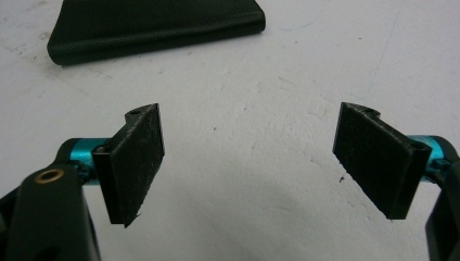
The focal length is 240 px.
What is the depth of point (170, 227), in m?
0.123
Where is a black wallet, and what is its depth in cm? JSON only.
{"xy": [104, 28], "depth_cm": 20.1}
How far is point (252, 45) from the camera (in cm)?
21.4
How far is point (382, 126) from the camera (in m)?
0.082
